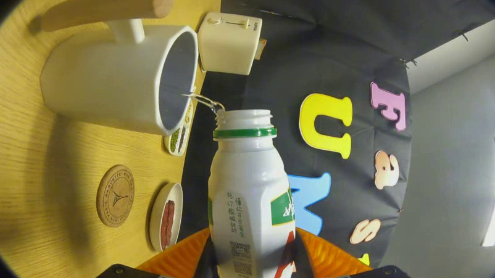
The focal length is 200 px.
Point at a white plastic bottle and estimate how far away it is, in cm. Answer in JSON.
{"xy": [250, 200], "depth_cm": 9.8}
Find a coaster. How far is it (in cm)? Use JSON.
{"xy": [116, 185], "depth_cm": 19.3}
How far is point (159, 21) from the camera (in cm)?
20.8
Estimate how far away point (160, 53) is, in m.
0.08
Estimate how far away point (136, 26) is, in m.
0.07
